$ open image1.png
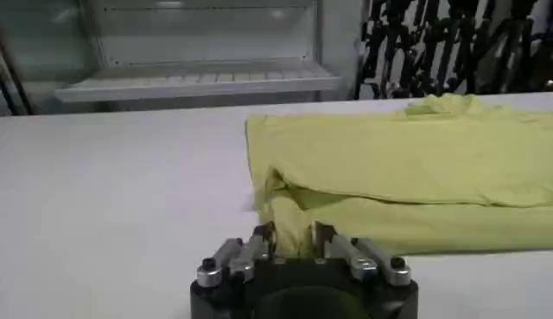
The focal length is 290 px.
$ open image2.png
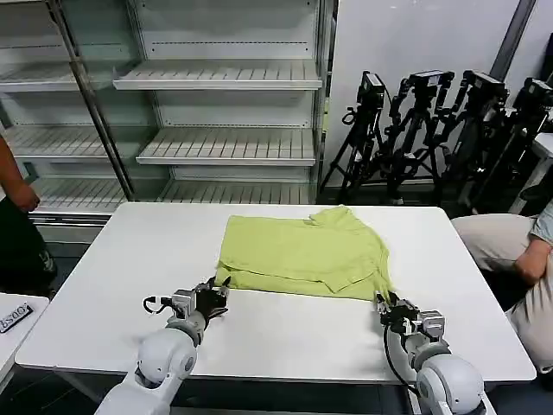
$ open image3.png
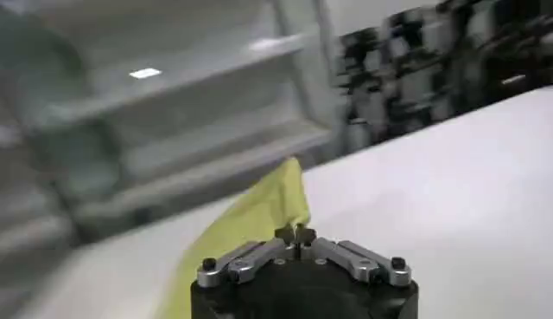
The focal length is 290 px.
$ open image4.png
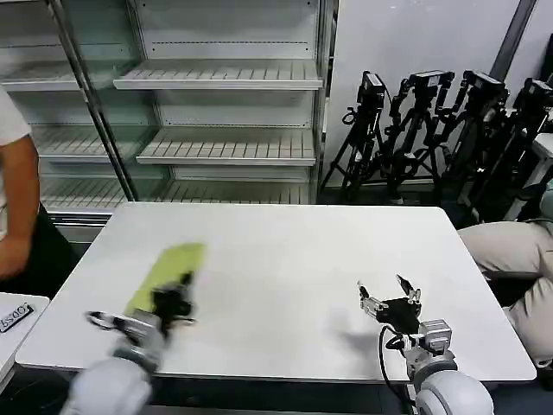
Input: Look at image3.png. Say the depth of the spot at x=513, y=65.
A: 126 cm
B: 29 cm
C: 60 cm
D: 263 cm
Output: A
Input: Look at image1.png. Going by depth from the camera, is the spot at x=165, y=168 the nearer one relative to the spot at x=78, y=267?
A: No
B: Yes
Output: A
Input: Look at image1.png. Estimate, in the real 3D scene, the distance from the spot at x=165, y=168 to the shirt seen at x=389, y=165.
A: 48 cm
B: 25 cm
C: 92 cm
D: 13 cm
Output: B
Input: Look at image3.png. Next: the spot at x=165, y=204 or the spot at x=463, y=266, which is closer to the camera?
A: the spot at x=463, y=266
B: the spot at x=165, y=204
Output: A
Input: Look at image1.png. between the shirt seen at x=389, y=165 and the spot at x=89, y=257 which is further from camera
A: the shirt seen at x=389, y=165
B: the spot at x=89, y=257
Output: A
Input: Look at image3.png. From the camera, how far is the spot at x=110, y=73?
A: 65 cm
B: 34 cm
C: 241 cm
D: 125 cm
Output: D
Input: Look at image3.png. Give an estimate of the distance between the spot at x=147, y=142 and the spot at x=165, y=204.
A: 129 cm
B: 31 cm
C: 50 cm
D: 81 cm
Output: B
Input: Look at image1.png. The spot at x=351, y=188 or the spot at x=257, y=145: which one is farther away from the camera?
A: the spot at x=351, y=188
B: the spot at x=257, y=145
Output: B
